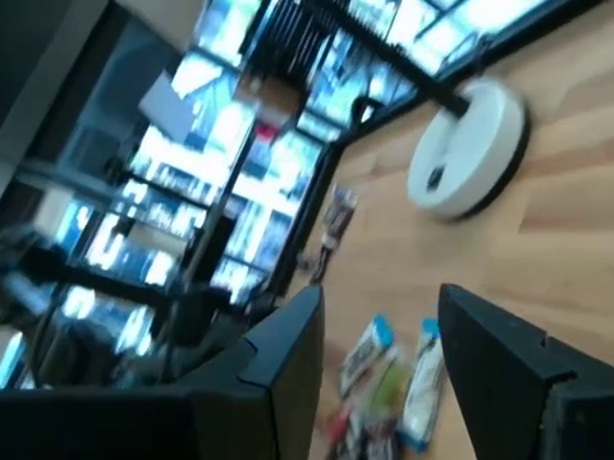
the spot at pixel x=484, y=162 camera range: 11.9 inches
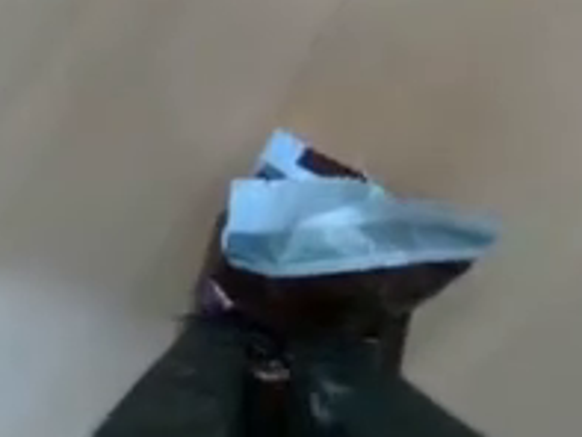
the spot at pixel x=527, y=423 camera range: 5.2 inches
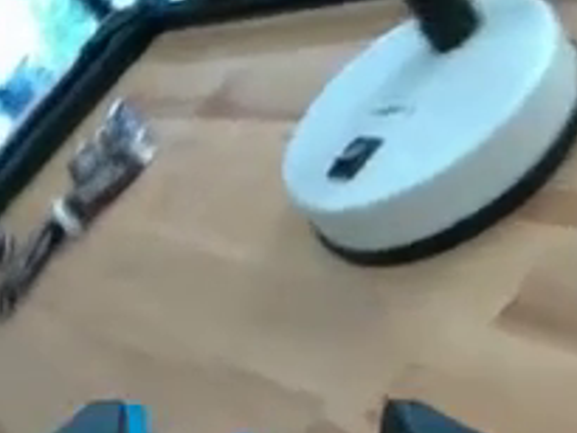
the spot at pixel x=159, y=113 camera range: 25.7 inches
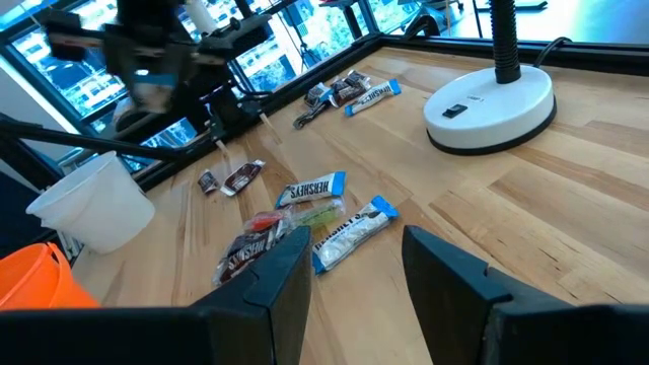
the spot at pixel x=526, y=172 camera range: 10.9 inches
